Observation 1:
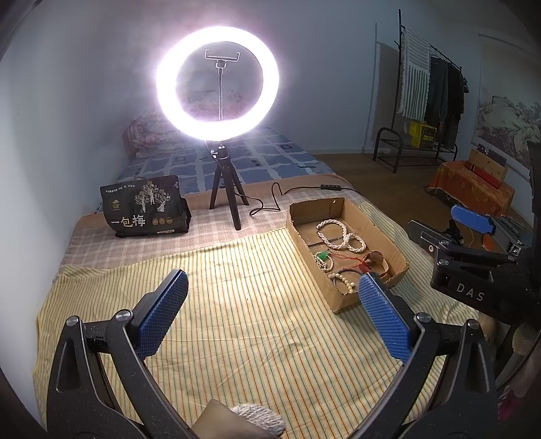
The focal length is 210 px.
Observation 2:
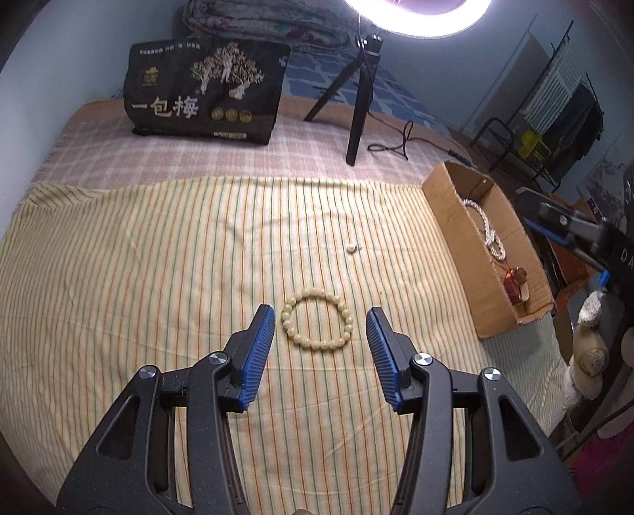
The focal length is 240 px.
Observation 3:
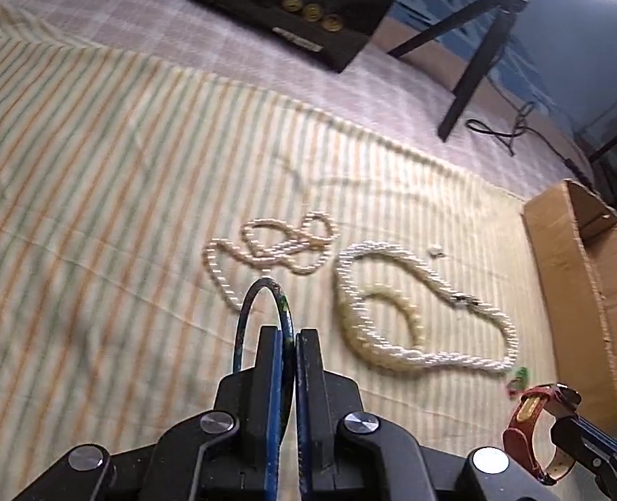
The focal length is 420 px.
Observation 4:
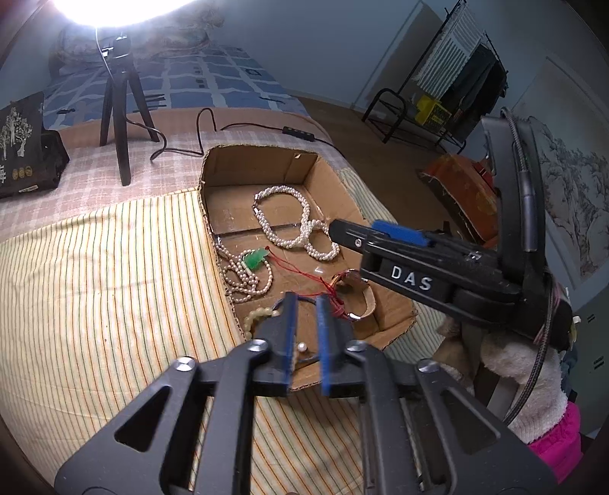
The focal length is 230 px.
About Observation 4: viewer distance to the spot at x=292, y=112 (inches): 22.5
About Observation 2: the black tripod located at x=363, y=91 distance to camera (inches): 11.6
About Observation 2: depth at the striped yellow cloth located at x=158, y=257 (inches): 7.6
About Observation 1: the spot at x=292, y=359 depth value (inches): 10.0
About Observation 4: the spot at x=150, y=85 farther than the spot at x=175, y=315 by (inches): 10.3
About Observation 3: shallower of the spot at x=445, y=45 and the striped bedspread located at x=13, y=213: striped bedspread located at x=13, y=213
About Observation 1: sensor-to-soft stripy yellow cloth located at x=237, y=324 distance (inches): 11.9
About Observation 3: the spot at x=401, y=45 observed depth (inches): 17.4
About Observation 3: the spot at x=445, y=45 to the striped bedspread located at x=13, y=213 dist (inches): 25.7
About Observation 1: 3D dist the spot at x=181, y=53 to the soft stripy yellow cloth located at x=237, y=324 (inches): 20.0
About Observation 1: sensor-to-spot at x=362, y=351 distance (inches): 10.0
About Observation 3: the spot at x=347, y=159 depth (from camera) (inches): 12.5
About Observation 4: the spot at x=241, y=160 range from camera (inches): 10.9
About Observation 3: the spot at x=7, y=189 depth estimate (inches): 7.1
